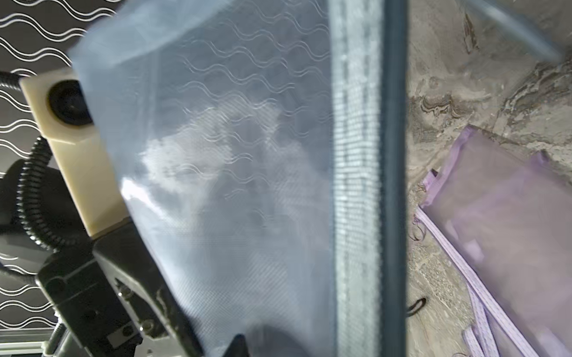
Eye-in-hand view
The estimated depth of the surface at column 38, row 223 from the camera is 18.4cm.
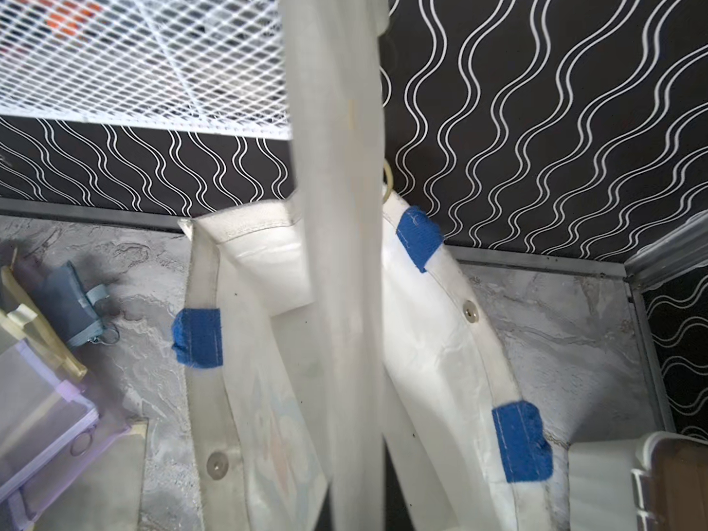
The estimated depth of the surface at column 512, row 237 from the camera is 45.9cm.
